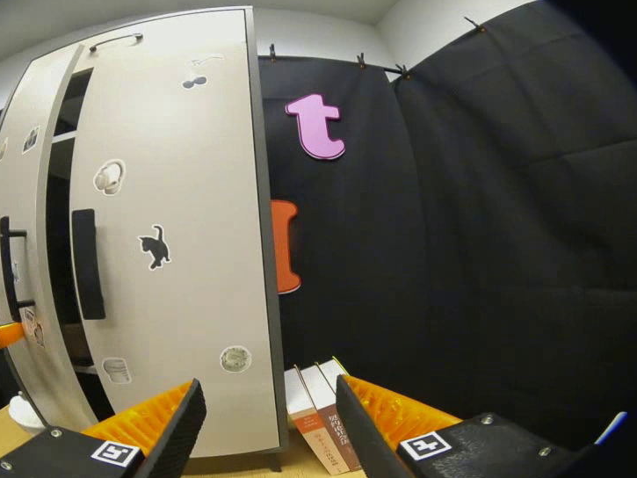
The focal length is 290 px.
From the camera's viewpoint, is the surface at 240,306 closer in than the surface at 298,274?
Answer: Yep
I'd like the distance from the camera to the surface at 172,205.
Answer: Approximately 32.1 centimeters
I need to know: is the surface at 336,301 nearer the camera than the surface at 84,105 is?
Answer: Nope
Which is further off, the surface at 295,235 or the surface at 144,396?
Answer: The surface at 295,235
